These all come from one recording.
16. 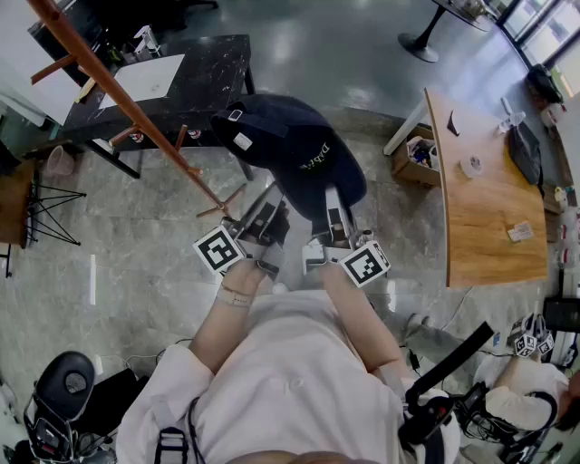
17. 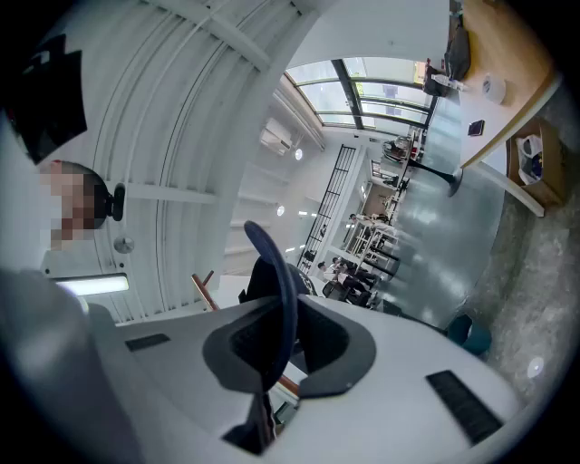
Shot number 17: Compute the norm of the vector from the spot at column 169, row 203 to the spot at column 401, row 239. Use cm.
487

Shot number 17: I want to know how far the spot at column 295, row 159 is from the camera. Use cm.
743

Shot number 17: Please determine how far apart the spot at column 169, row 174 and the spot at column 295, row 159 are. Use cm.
730

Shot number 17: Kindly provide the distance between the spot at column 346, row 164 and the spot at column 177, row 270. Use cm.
796

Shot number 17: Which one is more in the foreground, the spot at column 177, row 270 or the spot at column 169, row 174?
spot at column 169, row 174

